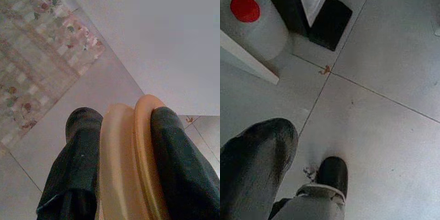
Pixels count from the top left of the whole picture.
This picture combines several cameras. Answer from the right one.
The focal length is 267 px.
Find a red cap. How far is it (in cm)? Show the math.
Location: (246, 8)
Edge pixels: (236, 18), (254, 0)
Span in the image = sqrt((254 - 236)**2 + (18 - 0)**2) = 25 px
Real span ~ 4.3 cm
Distance = focal length * real span / span in the image = 267 * 4.3 / 25 = 45.9 cm
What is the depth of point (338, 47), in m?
0.655
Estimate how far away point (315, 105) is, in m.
0.647
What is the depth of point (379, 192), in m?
0.641
